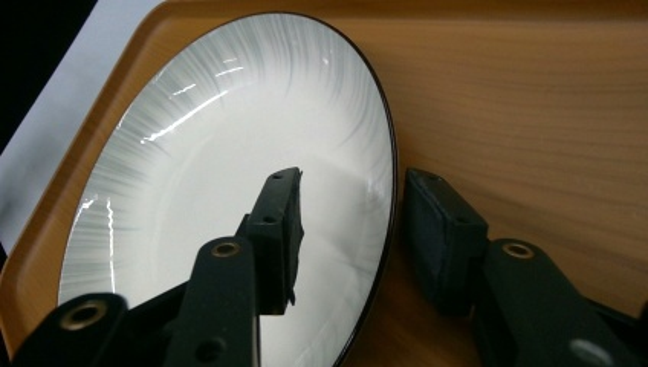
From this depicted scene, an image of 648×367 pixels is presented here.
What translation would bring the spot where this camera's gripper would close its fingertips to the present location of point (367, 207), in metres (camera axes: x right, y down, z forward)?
(0.004, 0.001, -0.012)

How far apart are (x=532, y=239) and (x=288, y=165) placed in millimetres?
94

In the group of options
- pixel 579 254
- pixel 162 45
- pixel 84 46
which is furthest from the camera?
pixel 84 46

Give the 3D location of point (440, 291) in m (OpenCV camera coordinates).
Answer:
(0.027, 0.025, 0.075)

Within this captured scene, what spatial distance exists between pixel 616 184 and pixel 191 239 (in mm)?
171

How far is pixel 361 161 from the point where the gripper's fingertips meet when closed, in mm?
15

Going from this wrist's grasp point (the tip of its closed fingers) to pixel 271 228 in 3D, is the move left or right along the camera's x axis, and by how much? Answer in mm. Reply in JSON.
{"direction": "left", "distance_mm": 20}

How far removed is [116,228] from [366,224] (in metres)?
0.15

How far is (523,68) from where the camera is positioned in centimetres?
11.5

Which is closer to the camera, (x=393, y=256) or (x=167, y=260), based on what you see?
(x=393, y=256)

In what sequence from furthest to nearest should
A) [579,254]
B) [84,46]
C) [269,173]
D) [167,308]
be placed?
[84,46] → [269,173] → [579,254] → [167,308]

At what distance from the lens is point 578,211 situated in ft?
0.31

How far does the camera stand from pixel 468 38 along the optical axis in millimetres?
129

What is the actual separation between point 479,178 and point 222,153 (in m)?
0.13

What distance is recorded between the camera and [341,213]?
10.8cm

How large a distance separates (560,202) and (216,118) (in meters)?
0.16

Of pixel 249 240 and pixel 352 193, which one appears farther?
pixel 352 193

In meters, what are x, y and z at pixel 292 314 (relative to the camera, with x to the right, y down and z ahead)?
(-0.010, 0.043, 0.110)

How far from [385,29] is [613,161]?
10.2 centimetres

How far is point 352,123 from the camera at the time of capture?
11.6 centimetres

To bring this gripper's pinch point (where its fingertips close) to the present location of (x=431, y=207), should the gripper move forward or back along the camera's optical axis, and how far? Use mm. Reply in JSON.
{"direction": "back", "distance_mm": 35}

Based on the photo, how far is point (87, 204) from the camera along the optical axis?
185 mm

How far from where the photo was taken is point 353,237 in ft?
0.33

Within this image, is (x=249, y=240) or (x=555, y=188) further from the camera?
(x=555, y=188)

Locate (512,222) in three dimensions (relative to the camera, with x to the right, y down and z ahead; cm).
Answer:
(5.8, 1.2, 10.2)

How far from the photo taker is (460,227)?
0.221ft

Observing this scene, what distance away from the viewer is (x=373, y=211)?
3.87 inches
